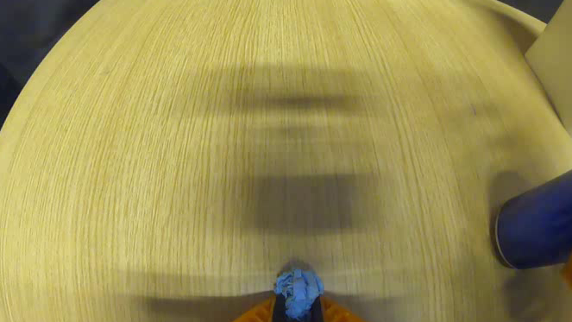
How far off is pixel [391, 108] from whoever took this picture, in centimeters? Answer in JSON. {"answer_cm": 20.8}
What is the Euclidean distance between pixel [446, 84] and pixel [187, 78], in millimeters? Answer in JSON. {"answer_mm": 238}
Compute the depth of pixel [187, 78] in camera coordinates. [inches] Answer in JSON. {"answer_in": 8.6}
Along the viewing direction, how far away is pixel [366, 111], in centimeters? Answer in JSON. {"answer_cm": 20.5}
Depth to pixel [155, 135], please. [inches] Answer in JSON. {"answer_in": 7.7}
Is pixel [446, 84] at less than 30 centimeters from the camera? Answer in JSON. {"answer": true}
